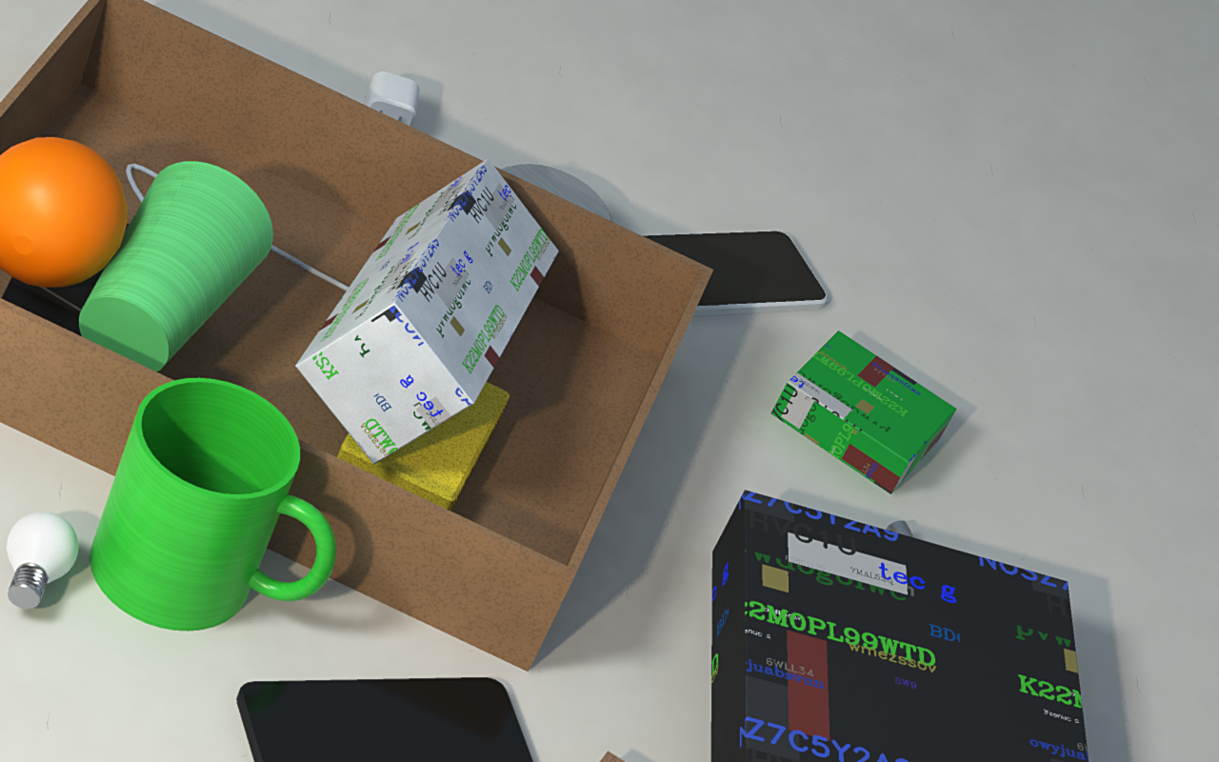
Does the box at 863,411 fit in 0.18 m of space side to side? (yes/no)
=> yes
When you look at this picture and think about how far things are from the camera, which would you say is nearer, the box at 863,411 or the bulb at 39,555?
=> the bulb
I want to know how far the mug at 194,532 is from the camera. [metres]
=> 1.56 m
